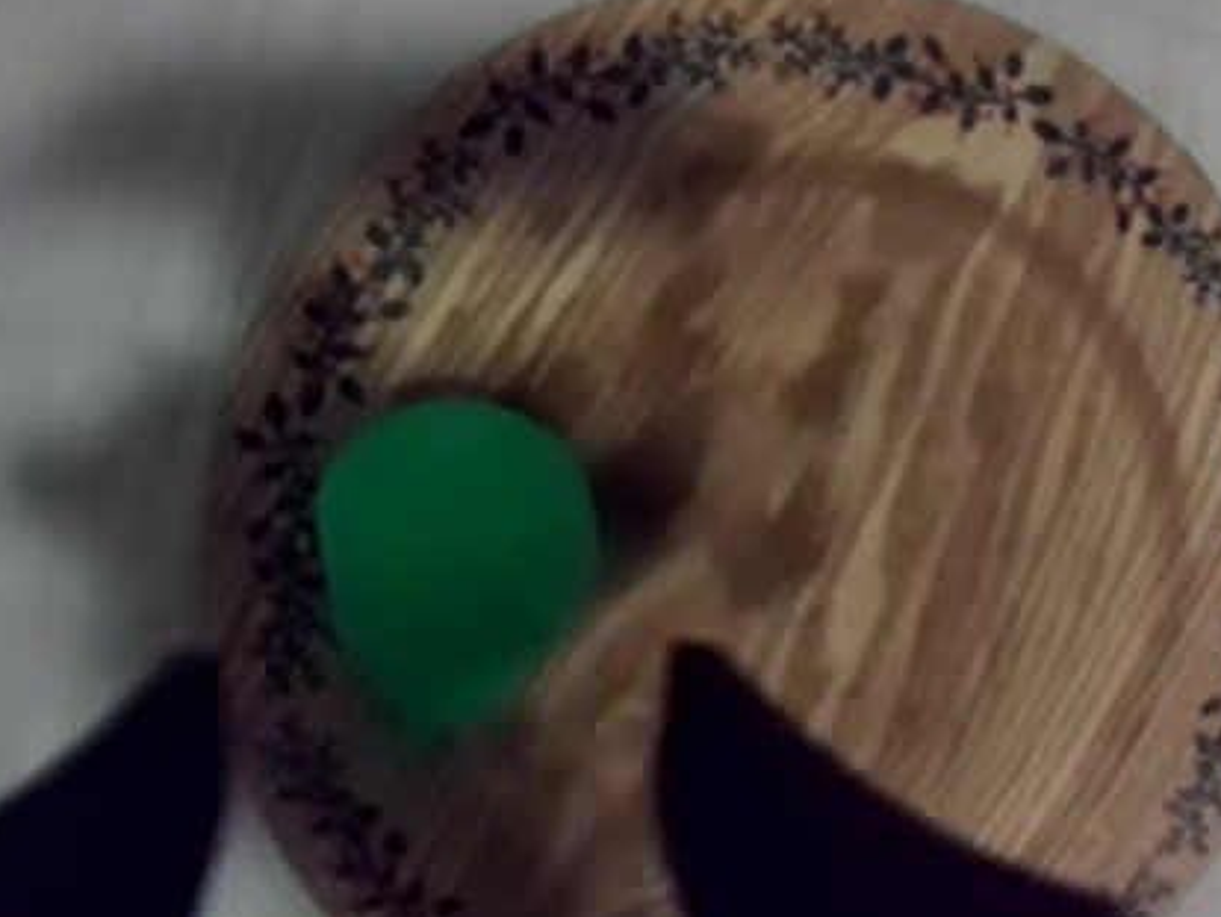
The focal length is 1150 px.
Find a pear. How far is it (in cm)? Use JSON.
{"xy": [455, 558], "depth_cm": 23.3}
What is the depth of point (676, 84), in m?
0.272
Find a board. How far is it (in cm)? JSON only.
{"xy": [936, 434], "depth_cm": 27.7}
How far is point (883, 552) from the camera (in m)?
0.279
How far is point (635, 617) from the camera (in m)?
0.284
